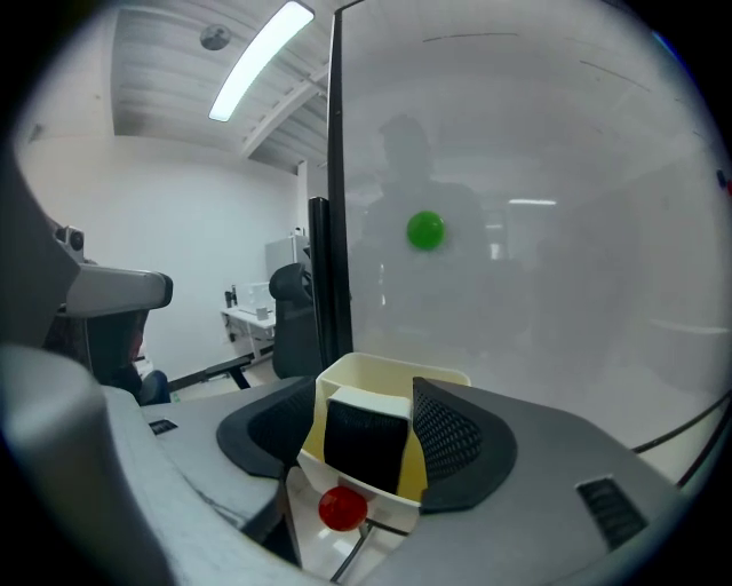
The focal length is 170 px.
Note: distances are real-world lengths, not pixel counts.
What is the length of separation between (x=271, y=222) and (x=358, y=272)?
2662mm

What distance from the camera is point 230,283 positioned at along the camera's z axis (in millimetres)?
1818

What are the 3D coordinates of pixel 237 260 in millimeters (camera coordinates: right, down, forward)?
(-1642, -401, 1875)

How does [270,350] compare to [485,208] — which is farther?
[270,350]

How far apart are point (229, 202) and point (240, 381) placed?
2.142 metres

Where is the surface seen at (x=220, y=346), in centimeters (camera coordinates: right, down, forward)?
(-181.3, 67.0, 170.7)

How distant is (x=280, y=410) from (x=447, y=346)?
132 millimetres

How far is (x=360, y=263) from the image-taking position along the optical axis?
16.7cm

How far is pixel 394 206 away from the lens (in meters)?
0.144

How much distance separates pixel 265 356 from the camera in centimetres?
209.0

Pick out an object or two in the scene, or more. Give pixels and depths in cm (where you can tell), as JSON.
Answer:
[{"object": "cream whiteboard box", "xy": [389, 370], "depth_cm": 16.4}, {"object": "eraser", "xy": [367, 445]}, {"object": "red round knob", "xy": [340, 508]}]

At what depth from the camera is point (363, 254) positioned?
0.540ft

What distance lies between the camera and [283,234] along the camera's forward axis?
2393 millimetres

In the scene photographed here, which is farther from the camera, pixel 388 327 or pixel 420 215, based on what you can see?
pixel 388 327

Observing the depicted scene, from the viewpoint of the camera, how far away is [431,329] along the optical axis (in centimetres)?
14.4

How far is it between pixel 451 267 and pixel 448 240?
21 millimetres

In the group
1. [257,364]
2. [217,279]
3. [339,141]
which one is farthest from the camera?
[257,364]

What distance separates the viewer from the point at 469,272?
0.124 m
